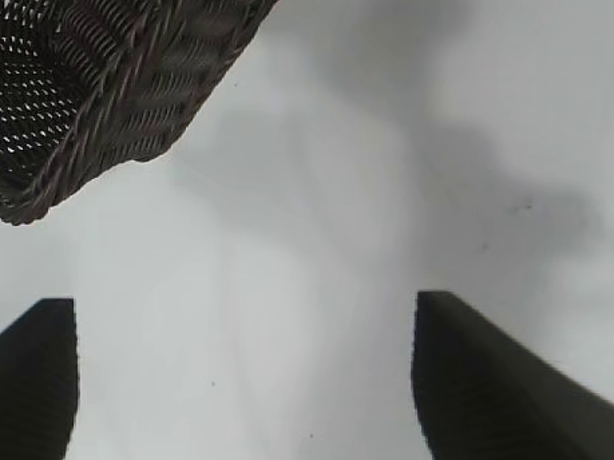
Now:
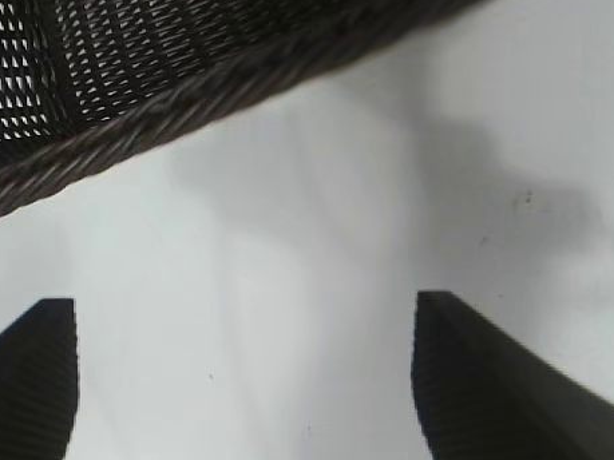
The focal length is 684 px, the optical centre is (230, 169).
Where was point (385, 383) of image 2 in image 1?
[386, 388]
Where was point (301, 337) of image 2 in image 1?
[301, 343]
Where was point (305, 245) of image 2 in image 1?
[305, 250]
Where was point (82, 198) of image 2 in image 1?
[82, 204]
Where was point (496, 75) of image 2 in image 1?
[496, 80]
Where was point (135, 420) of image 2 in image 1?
[136, 426]
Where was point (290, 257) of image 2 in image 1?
[291, 262]
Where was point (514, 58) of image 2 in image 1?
[513, 62]
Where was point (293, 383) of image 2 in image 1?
[294, 388]
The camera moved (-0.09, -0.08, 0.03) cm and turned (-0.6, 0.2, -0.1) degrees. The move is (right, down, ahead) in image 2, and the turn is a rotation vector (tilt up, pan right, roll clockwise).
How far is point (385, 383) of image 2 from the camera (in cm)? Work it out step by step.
Match in image 1: (386, 388)
Lens distortion: small
Without the rotation = (386, 388) rotated by (0.6, -0.2, 0.1) degrees = (383, 380)
Parallax in y = 380 − 383 = -3 px, too small to triangulate
Depth by eye ≈ 28.9 cm
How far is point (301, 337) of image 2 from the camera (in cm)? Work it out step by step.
Match in image 1: (301, 343)
Lens distortion: small
Without the rotation = (301, 343) rotated by (0.6, -0.2, 0.1) degrees = (298, 335)
Parallax in x = 298 − 301 = -3 px, too small to triangulate
Depth by eye ≈ 31.4 cm
